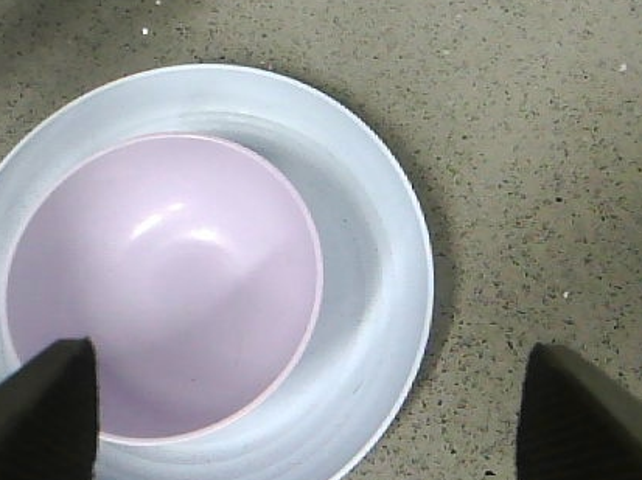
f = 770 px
Depth-wise, along the approach, the bowl @ column 171, row 249 lies in front of the fingers by 244 millimeters.
Centering the tool tip on the bowl @ column 171, row 249 calls for a sideways translation of 68 millimeters left.
